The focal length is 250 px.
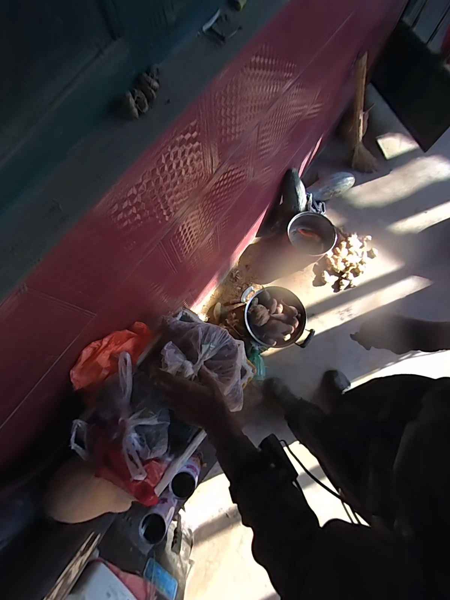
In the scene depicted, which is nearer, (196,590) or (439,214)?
(196,590)

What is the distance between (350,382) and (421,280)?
2.408 feet

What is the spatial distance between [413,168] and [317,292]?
1114 millimetres

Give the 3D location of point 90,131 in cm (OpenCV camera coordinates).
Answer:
(-18.2, -22.8, 34.1)

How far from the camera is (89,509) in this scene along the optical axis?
19.59 inches

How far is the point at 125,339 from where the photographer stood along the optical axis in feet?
2.071

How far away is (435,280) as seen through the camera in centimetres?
140.9

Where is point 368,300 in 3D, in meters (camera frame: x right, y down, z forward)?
(0.779, 0.003, 1.375)

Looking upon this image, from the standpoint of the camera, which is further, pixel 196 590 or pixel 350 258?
pixel 350 258

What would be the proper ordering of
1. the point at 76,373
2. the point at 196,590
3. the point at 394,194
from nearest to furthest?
the point at 76,373 → the point at 196,590 → the point at 394,194

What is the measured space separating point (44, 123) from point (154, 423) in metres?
0.535

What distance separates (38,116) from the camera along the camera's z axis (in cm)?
29.8

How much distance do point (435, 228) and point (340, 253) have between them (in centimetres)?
63.6

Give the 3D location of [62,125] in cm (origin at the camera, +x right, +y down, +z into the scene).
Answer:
(-20.4, -21.9, 31.7)

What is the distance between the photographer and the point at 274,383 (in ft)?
3.998

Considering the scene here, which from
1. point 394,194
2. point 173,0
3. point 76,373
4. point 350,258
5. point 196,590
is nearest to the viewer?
point 173,0

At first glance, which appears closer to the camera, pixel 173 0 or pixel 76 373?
pixel 173 0

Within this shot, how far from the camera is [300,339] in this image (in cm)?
114.0

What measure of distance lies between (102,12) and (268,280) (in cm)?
120.1

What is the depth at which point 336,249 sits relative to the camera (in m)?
1.378

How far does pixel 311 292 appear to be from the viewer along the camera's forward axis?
1364 millimetres

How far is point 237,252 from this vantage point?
1.263 m

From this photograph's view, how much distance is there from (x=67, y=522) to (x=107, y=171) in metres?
0.618
